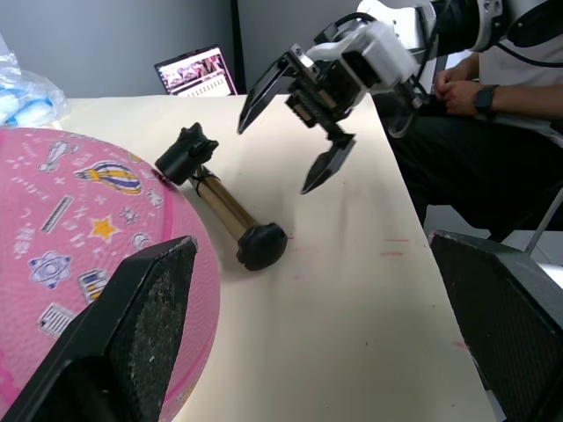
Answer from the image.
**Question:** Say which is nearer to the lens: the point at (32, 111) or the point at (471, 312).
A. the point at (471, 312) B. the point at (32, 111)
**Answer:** A

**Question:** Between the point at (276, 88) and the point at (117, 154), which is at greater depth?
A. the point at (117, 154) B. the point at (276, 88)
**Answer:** B

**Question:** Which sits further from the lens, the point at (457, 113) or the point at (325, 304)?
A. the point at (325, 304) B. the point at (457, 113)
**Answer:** B

